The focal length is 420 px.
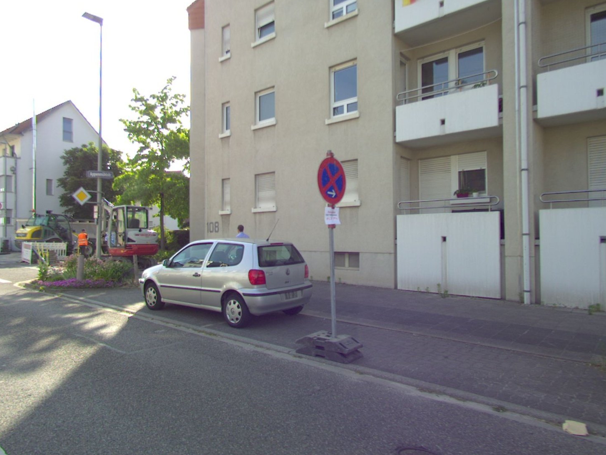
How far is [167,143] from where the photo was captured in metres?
23.4

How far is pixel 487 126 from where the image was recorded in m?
9.29

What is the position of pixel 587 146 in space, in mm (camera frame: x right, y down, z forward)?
(6127, -1706, 9228)

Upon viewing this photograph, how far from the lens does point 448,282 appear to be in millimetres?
9797

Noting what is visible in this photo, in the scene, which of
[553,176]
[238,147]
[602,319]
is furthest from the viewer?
[238,147]

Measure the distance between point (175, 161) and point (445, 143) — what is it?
52.3ft

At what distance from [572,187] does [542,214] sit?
1.43m

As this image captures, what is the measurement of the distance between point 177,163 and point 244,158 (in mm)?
9374

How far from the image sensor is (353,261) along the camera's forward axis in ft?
38.0

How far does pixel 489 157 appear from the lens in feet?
34.2

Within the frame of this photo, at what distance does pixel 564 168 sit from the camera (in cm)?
944

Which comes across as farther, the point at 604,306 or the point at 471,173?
the point at 471,173

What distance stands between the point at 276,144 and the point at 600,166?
8.44m

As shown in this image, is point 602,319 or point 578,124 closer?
point 602,319

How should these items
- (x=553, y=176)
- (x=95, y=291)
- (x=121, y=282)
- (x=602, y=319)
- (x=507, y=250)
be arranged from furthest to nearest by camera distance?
(x=121, y=282) > (x=95, y=291) > (x=553, y=176) > (x=507, y=250) > (x=602, y=319)

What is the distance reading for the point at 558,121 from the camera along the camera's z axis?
888 cm

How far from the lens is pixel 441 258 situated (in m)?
9.88

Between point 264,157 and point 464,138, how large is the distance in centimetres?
622

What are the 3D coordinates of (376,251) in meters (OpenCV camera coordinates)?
(1.91, 0.60, 10.97)

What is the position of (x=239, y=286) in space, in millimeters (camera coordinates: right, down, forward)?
(-1005, 888, 6457)

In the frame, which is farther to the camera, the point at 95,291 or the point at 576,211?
the point at 95,291

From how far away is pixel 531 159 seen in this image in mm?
8756

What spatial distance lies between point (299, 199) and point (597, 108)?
24.4ft
